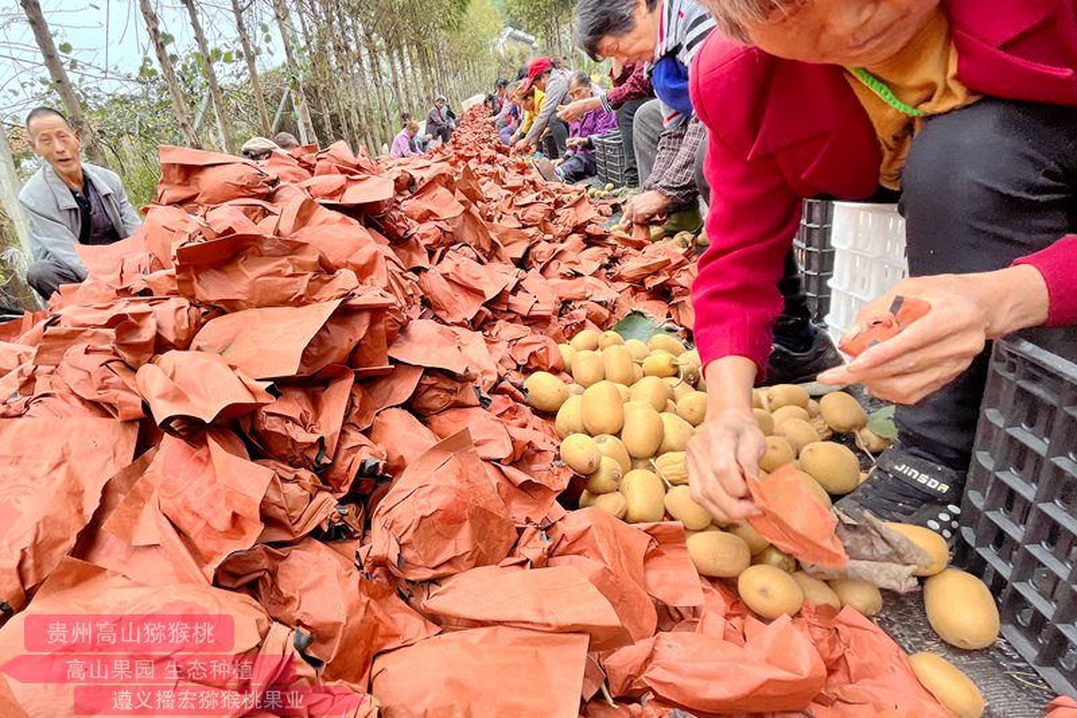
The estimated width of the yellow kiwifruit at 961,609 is 53 millimeters.
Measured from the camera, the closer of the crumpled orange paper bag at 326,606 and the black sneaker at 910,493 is the crumpled orange paper bag.
